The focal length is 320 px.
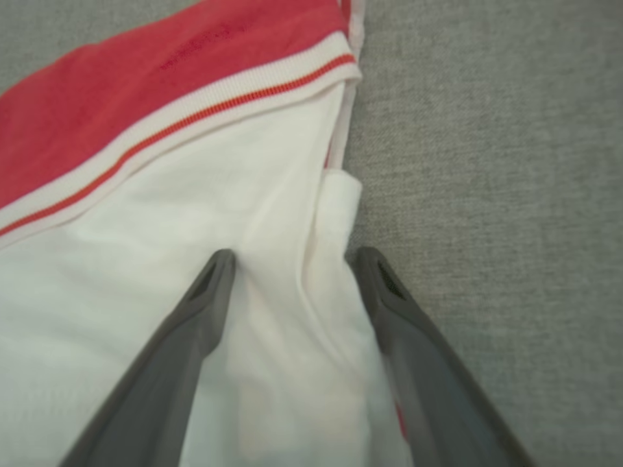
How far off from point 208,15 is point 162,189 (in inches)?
2.39

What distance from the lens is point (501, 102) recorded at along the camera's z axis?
99 millimetres

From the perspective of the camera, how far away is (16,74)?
13.3 cm

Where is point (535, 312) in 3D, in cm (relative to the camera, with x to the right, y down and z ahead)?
(5.9, 2.1, 8.8)

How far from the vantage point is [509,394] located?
0.284 ft

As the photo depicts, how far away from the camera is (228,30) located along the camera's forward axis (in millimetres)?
103

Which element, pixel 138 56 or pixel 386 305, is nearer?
pixel 386 305

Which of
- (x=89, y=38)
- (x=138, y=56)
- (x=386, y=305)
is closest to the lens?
(x=386, y=305)

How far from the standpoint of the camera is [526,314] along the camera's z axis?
3.49 inches

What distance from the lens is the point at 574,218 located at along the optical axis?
0.091 m

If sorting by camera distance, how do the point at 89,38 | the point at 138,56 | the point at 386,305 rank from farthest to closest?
the point at 89,38 → the point at 138,56 → the point at 386,305

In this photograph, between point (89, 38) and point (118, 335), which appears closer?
point (118, 335)

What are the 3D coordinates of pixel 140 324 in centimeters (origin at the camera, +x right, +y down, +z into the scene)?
(-5.5, 2.9, 9.8)

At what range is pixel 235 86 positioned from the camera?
97mm

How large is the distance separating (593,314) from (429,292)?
0.134 feet

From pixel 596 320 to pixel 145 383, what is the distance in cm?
11.0

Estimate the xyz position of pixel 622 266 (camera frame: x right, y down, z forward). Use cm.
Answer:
(8.1, 0.9, 8.8)

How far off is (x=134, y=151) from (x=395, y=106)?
86 mm

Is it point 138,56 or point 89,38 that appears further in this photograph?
point 89,38

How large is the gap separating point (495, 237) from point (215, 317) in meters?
0.080

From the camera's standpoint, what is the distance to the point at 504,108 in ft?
0.323

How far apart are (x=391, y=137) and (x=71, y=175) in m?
0.109

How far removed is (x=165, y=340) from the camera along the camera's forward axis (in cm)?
6.9
